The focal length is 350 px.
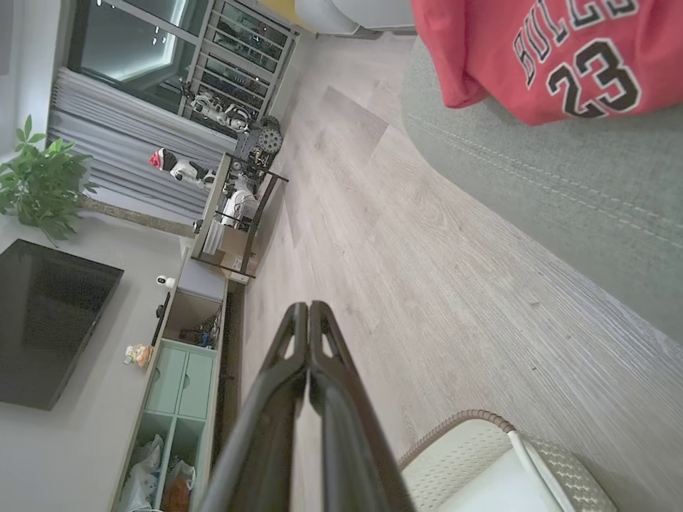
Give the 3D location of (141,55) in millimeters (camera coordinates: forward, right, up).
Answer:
(3289, -1987, 1998)

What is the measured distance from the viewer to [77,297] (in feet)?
6.869

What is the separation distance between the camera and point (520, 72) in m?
0.256

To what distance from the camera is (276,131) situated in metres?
3.159

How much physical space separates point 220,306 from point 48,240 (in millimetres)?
1499

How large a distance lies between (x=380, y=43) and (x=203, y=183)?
2.271 meters

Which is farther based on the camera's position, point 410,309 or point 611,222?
point 410,309

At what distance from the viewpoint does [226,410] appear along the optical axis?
198.3 centimetres

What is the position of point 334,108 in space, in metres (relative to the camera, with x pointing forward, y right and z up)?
(1.939, -0.043, 0.810)

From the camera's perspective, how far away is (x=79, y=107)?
10.339ft

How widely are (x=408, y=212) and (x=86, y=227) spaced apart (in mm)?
2889

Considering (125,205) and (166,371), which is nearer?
(166,371)

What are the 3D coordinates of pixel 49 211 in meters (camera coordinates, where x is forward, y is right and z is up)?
(2.585, -2.340, 0.357)

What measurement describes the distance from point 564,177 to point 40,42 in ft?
14.273

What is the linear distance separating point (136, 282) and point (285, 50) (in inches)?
100.92

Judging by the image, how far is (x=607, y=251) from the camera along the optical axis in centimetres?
25.1

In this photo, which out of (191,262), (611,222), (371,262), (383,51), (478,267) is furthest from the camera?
(191,262)

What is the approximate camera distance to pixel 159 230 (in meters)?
2.907

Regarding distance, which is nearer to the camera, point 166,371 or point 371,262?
point 371,262

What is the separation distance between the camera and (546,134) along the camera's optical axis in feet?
0.941

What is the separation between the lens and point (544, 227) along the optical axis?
30.0cm

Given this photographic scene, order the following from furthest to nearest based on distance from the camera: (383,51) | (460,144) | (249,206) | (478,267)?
(249,206) → (383,51) → (478,267) → (460,144)

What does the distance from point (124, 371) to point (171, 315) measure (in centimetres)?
45.5
